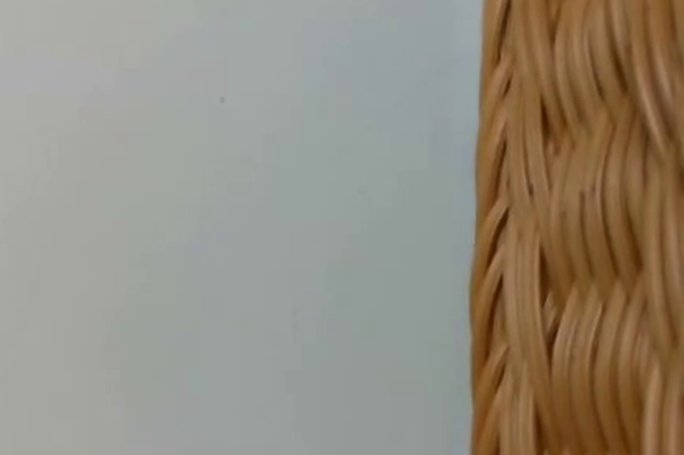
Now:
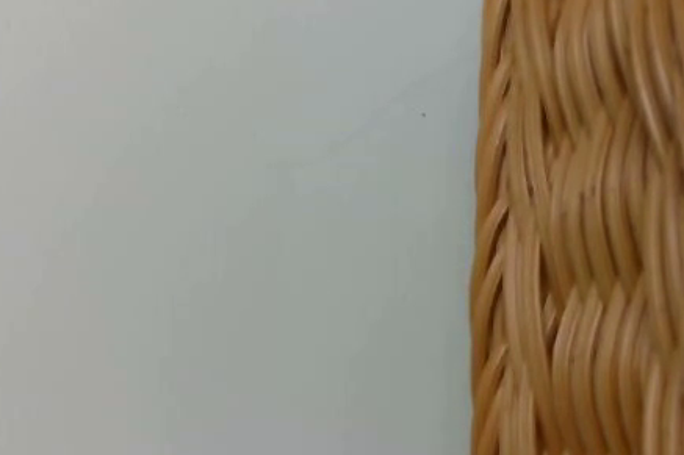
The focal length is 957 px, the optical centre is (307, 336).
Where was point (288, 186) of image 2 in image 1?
[73, 186]
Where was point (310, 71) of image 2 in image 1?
[91, 67]
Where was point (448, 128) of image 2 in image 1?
[244, 121]
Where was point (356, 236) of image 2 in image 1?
[150, 234]
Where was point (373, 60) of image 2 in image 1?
[160, 54]
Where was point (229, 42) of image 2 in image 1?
out of view
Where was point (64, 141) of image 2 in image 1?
out of view
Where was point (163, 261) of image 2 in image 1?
out of view
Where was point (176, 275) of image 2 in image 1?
out of view
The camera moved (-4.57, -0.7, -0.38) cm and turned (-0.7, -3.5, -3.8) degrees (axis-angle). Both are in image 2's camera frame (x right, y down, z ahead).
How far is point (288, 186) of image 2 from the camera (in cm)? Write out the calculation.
Same point in image 1: (73, 186)
Lens distortion: small
Corrected for the turn = (73, 186) rotated by (0.7, 3.5, 3.8) degrees = (144, 163)
Disparity in x = 144 - 288 = -144 px
Pixels from centre = 144 - 307 = -163 px
Depth = (focal length * move right - pixels from centre * move ahead) / disparity = (957 * (-4.57) - (-163) * (-0.38)) / (-144) = (-4373.49 - 61.94) / (-144) = -4435.43 / (-144) = 30.8 cm
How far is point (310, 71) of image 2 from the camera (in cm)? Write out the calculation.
Same point in image 1: (91, 67)
Lens distortion: small
Corrected for the turn = (91, 67) rotated by (0.7, 3.5, 3.8) degrees = (169, 46)
Disparity in x = 169 - 310 = -141 px
Pixels from centre = 169 - 307 = -138 px
Depth = (focal length * move right - pixels from centre * move ahead) / disparity = (957 * (-4.57) - (-138) * (-0.38)) / (-141) = (-4373.49 - 52.44) / (-141) = -4425.93 / (-141) = 31.4 cm
